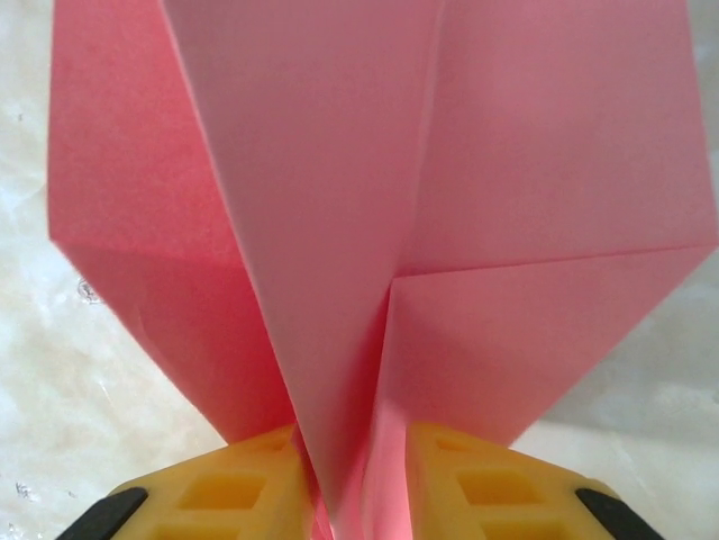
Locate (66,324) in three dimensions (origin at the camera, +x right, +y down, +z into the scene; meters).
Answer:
(-0.076, 0.013, 0.113)

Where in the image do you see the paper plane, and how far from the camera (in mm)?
(337, 225), 82 mm

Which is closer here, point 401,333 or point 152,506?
point 152,506

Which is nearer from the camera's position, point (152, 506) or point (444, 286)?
point (152, 506)

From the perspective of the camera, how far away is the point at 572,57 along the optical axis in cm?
7.7

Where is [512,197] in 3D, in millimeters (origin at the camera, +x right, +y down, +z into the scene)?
(29, -15, 84)

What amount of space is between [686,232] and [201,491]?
0.323ft

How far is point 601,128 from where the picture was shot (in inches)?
3.20

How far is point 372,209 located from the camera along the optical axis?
8.3 centimetres

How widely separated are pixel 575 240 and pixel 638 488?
2.53 inches

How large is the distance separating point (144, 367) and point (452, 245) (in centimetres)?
8.4

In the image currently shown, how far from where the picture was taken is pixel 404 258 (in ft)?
0.285

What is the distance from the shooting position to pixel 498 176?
3.29 inches

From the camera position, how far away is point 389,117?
0.079 m

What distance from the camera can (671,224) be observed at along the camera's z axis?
85mm

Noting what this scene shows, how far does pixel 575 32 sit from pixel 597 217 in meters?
0.034

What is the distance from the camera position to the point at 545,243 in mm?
87

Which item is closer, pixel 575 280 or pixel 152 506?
pixel 152 506
